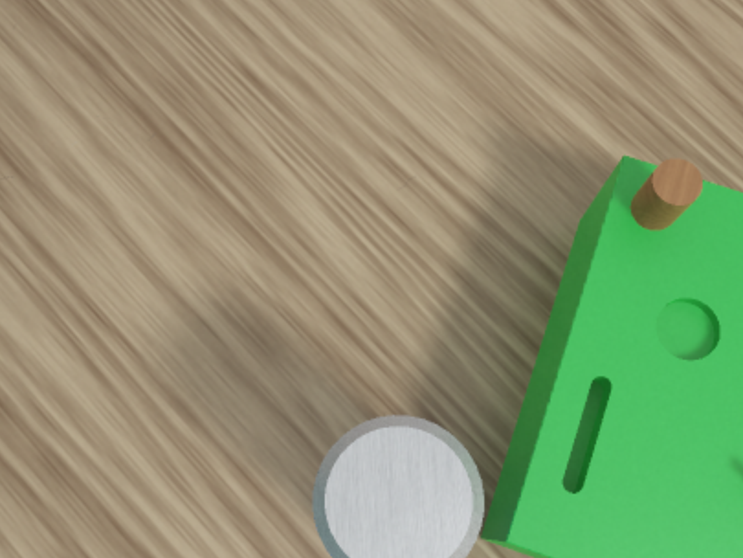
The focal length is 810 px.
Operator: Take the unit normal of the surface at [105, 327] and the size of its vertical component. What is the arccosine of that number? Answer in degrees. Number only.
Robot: 0
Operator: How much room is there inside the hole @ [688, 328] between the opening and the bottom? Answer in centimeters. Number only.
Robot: 0.6
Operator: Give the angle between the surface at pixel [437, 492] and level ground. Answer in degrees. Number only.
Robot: 0
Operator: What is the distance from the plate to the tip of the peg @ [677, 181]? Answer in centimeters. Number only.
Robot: 2.6
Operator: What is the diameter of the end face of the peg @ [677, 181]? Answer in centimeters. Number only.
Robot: 1.9
